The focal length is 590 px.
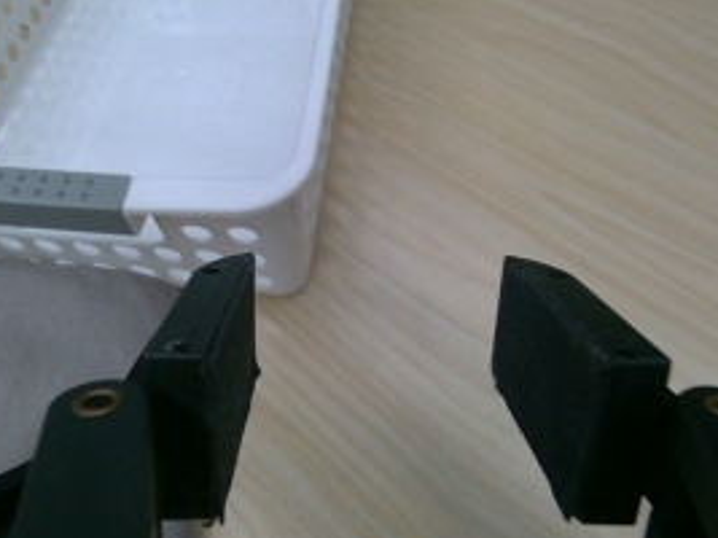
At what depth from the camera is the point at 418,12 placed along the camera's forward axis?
0.972ft

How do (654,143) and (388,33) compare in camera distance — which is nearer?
(654,143)

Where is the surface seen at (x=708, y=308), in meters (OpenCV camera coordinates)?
(0.121, 0.013, 0.210)

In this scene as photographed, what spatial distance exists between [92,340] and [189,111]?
12.6cm

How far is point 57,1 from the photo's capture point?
29.7cm

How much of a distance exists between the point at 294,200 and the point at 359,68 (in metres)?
0.149

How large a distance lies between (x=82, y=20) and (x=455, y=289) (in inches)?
9.69

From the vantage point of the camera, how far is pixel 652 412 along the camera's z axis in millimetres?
73

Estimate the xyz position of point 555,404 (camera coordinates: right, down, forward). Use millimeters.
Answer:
(27, 19, 84)

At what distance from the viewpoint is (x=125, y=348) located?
0.183 metres

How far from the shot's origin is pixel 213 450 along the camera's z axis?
73 millimetres

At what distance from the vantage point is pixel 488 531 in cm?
17.4

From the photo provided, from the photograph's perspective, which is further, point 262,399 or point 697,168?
point 697,168

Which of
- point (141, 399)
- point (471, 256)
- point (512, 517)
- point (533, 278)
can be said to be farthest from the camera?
point (471, 256)

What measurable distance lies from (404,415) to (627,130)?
0.518 ft

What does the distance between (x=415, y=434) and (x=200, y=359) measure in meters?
0.130

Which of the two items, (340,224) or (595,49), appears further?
(595,49)

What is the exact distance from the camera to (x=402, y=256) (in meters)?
0.222

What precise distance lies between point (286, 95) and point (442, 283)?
0.388 ft

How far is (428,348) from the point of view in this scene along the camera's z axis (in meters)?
0.203

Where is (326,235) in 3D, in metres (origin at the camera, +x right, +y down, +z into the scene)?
(-0.013, -0.013, 0.227)

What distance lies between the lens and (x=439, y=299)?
21.2 cm

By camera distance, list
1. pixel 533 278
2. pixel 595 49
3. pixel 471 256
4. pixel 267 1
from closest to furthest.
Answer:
1. pixel 533 278
2. pixel 471 256
3. pixel 595 49
4. pixel 267 1
